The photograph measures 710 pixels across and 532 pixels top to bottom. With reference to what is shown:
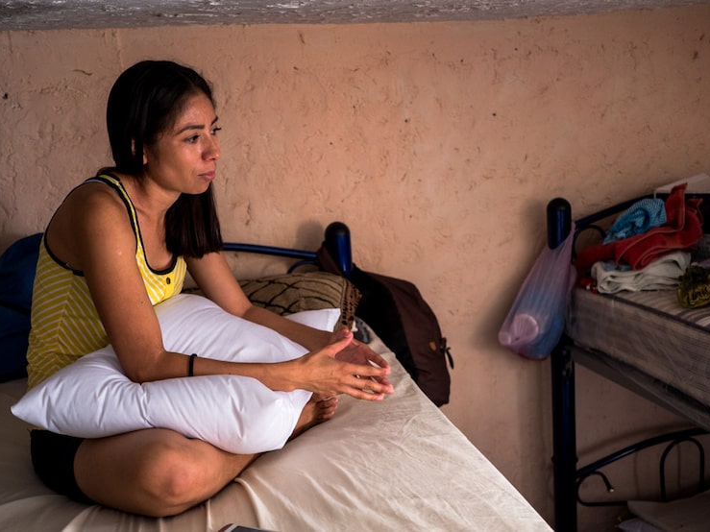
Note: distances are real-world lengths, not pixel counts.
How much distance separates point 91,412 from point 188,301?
366 mm

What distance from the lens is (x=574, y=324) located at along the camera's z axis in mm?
2289

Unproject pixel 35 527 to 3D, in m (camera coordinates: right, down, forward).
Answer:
(-0.52, 0.43, 1.09)

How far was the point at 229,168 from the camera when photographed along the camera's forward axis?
7.35ft

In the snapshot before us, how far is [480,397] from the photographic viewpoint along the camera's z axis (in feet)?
8.43

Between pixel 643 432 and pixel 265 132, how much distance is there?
1.91m

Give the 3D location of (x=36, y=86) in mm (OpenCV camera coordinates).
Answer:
(-992, -559, 2072)

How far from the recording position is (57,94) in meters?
2.09

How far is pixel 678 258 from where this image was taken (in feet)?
6.72

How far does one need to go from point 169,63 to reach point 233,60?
33.1 inches

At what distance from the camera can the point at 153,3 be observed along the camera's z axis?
180 cm

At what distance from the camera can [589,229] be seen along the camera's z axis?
252cm

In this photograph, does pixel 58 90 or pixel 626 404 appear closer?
pixel 58 90

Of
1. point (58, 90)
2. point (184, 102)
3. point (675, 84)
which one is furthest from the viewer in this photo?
point (675, 84)

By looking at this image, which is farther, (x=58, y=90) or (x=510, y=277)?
(x=510, y=277)

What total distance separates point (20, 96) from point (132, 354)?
126cm

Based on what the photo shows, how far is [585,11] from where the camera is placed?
2.32 meters

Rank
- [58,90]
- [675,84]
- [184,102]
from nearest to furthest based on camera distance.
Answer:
[184,102]
[58,90]
[675,84]

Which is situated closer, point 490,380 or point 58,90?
point 58,90

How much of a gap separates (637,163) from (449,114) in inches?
29.5

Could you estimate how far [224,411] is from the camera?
117 cm

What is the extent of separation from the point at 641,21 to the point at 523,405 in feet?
4.88

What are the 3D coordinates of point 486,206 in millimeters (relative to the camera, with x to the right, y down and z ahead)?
(481, -216, 2441)
